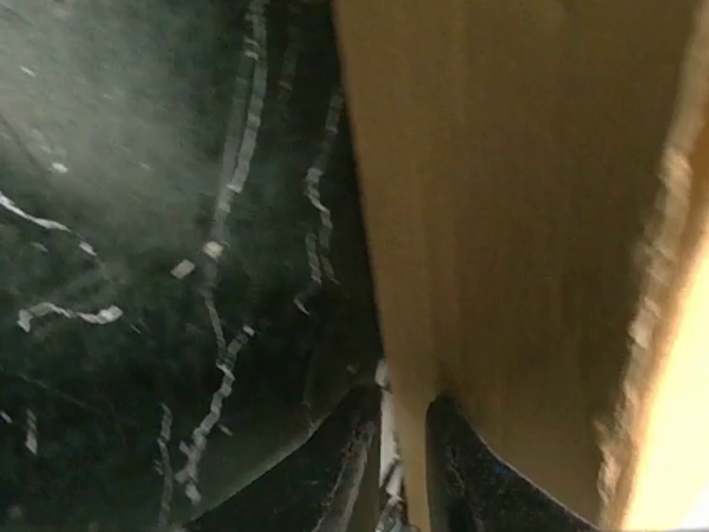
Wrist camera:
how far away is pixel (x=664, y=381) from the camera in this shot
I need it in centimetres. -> 10.1cm
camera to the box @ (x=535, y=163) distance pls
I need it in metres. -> 0.092m
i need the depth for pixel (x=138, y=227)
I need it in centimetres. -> 9.7cm
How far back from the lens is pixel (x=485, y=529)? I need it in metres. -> 0.074m
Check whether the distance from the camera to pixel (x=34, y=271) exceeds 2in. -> Yes
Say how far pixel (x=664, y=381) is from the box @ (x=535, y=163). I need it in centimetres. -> 3.8cm
